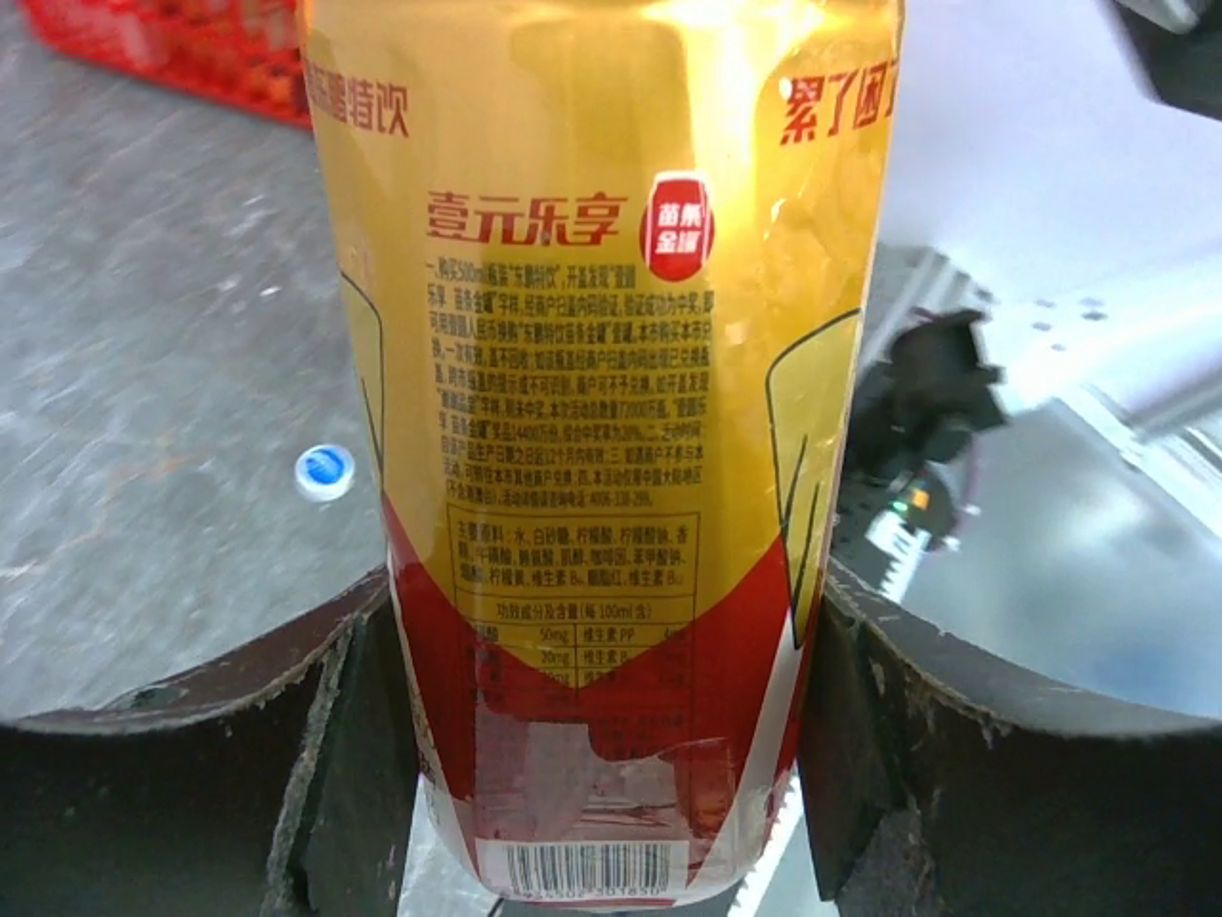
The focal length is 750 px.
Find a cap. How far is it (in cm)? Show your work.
Location: (325, 472)
Opposite edges: (324, 444), (324, 501)
Span in pixels = 501 - 444 = 57 px
Real span ~ 3.4 cm
Depth = focal length * real span / span in pixels = 750 * 3.4 / 57 = 44.7 cm
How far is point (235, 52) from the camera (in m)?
0.496
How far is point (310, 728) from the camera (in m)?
0.084
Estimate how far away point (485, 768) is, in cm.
10.3
